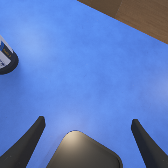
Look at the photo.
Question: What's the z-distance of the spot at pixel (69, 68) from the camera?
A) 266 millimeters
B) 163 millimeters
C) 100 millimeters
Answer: A

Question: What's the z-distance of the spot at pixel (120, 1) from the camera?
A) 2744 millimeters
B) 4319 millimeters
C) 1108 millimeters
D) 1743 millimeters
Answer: C

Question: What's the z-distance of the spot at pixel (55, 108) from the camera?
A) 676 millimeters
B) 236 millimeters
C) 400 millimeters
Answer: B

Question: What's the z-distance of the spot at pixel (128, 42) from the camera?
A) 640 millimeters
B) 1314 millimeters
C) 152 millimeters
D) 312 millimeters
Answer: D

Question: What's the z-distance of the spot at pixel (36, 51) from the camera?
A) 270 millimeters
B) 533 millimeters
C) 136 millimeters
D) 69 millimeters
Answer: A

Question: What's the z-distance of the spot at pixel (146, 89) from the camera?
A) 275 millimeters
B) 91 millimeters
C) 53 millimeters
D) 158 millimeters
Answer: A

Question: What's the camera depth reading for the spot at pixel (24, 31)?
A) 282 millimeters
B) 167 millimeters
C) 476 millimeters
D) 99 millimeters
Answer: A

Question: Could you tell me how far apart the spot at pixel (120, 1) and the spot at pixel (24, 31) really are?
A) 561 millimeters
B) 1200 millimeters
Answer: B

